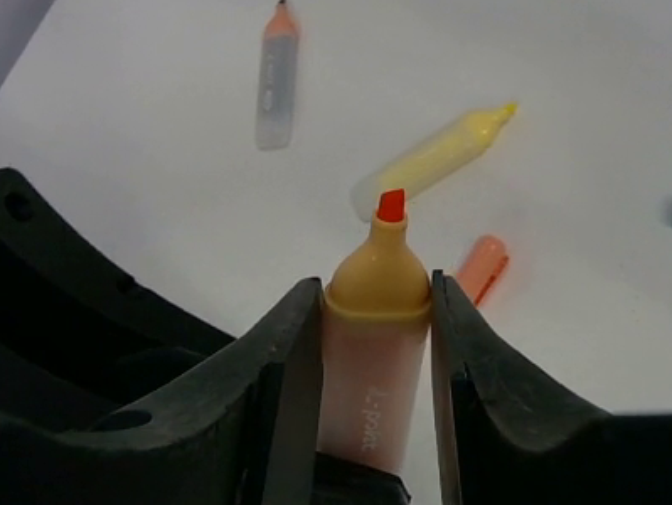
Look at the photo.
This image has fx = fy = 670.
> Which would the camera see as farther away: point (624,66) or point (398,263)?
point (624,66)
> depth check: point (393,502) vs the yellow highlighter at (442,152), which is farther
yellow highlighter at (442,152)
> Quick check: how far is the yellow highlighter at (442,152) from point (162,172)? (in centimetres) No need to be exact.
21
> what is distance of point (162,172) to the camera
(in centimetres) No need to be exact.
47
